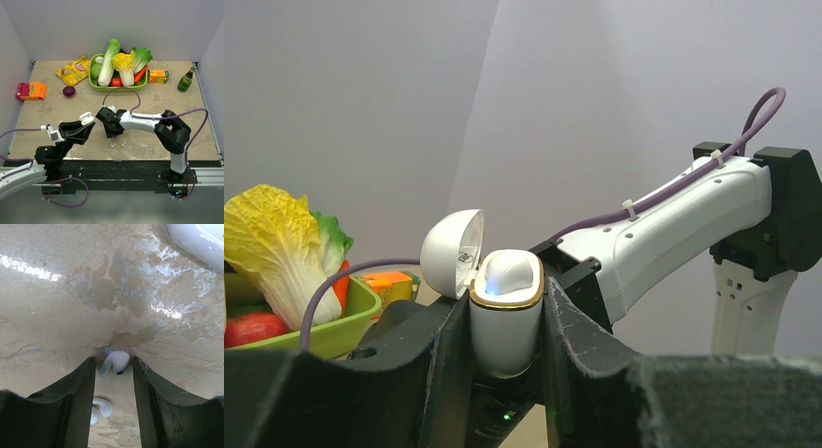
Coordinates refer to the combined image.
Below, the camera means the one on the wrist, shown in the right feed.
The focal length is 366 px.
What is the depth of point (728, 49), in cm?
69.3
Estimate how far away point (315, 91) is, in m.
0.646
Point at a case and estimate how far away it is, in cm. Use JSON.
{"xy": [504, 341], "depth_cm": 10.4}
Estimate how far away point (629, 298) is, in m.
0.259
